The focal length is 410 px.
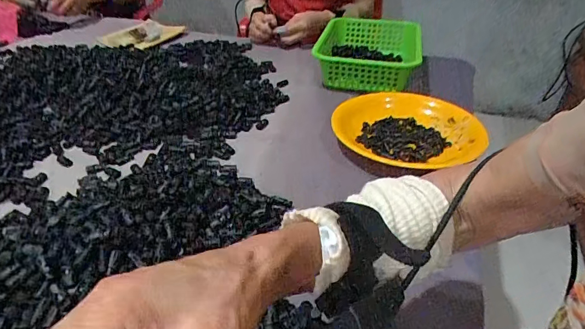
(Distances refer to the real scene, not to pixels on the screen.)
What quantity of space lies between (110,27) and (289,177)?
3.007ft

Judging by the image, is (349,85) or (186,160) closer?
(186,160)

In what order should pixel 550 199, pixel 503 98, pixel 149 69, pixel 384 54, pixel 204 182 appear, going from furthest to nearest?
pixel 503 98 → pixel 384 54 → pixel 149 69 → pixel 204 182 → pixel 550 199

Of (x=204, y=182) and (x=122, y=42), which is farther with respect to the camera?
(x=122, y=42)

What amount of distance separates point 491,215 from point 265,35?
2.963ft

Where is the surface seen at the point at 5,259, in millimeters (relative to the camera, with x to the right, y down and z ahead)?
(-285, 94, 409)

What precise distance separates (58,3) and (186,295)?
1.14m

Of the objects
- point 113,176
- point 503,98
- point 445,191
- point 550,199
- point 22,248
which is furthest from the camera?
point 503,98

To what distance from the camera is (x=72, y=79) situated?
849mm

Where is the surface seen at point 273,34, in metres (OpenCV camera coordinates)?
(-0.052, -0.347, 1.099)

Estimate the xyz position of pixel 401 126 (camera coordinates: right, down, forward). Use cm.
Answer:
(19.7, -6.9, 74.7)

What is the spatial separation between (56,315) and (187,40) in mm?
856

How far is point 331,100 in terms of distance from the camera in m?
0.86

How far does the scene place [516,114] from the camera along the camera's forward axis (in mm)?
1847

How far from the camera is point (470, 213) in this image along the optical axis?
1.045 feet

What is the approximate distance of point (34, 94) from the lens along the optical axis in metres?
0.80

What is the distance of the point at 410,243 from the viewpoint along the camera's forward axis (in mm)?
299

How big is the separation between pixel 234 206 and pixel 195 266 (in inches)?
12.97

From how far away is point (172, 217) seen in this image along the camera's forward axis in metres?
0.49

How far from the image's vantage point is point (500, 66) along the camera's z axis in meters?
1.74

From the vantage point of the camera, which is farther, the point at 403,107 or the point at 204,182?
the point at 403,107

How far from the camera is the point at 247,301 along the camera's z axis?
18.8 centimetres

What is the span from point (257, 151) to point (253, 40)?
501 mm
